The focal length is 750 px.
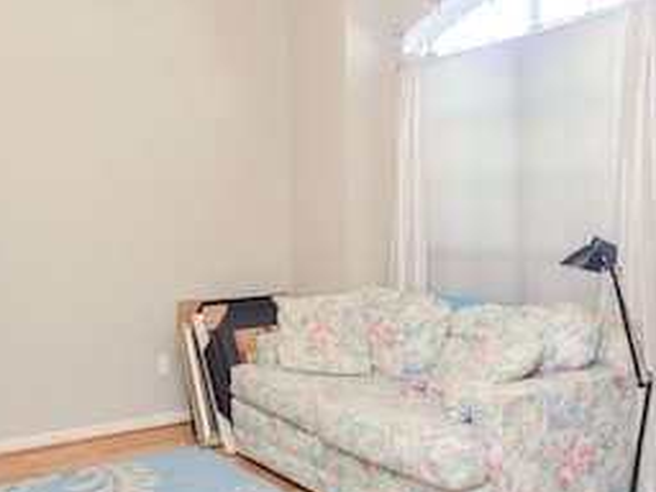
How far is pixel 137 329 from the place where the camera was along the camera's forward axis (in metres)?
4.43

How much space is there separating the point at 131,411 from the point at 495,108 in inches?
105

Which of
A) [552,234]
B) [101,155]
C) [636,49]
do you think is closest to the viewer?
[636,49]

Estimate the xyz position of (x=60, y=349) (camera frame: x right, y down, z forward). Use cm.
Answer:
(-150, 57, 417)

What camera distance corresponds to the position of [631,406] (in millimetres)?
3087

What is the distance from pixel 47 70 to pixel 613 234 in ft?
9.89

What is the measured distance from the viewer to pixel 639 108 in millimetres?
2951

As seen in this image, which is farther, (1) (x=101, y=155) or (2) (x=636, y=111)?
(1) (x=101, y=155)

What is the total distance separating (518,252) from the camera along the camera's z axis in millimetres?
3756

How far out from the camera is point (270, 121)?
489cm

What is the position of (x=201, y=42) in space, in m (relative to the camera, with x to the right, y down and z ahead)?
(-0.79, -1.27, 4.60)

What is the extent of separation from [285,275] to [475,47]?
1.95m

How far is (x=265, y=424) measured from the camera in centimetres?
375

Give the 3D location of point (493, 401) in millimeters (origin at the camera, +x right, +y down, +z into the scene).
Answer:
(575, 539, 2705)

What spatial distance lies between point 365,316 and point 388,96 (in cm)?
142

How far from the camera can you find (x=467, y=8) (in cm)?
411

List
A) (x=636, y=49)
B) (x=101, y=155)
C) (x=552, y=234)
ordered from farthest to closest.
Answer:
(x=101, y=155)
(x=552, y=234)
(x=636, y=49)

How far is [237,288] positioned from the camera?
479cm

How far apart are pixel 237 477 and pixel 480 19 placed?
105 inches

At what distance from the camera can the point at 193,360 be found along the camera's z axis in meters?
4.25

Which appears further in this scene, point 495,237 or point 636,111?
point 495,237

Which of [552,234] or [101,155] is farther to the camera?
[101,155]

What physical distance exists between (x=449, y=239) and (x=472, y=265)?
0.67 ft
